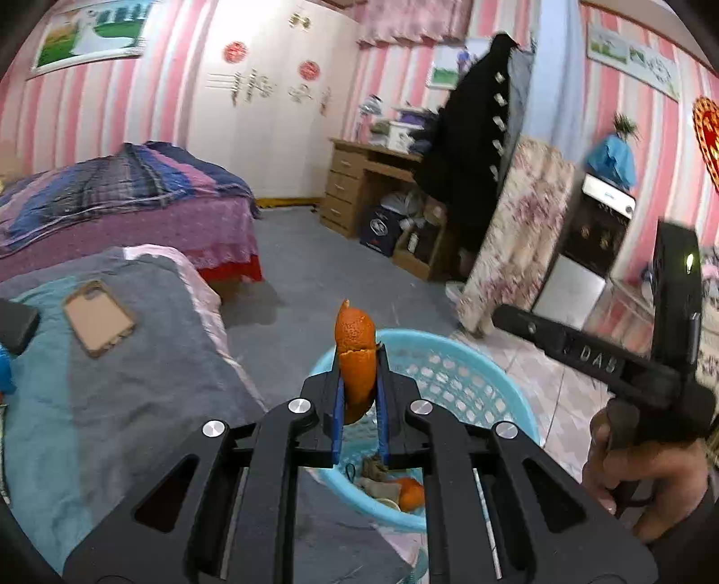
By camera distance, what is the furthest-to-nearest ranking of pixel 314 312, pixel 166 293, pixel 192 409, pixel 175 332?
pixel 314 312 > pixel 166 293 > pixel 175 332 > pixel 192 409

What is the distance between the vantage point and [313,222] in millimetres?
2313

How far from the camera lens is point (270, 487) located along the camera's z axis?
4.4 cm

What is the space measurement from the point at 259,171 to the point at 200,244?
1639 mm

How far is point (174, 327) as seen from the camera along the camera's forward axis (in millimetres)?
247

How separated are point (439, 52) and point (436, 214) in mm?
1589

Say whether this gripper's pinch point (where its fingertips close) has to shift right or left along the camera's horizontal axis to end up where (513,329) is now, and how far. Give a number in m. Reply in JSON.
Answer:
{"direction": "right", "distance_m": 0.100}

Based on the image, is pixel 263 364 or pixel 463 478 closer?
pixel 463 478

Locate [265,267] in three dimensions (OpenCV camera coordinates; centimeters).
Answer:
(-50.6, -9.7, 144.0)

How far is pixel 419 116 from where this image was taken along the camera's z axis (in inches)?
69.36

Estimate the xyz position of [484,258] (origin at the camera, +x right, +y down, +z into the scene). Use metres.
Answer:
(0.543, -0.117, 1.121)

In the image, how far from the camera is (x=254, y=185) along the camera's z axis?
2221mm

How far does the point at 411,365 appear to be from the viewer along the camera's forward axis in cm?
35.7

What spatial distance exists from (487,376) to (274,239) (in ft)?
5.643

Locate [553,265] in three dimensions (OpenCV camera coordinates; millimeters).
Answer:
(1113, -116, 1310)

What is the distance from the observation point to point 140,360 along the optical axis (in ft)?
0.659

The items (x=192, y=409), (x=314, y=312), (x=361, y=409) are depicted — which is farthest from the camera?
(x=314, y=312)

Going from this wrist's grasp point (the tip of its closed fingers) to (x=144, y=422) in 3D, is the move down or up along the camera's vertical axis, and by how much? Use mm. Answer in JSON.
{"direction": "down", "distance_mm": 76}

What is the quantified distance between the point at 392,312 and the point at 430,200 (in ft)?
2.463

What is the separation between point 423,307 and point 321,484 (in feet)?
4.298

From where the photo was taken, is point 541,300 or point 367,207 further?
point 367,207

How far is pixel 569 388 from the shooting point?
1.018 metres

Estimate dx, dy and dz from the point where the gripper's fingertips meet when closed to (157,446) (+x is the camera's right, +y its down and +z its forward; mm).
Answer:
(-153, 87, 11)

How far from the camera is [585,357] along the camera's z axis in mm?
97

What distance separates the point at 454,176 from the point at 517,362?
3.207ft

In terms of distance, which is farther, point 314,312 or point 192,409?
point 314,312

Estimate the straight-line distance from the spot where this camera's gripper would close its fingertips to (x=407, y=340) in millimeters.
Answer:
225
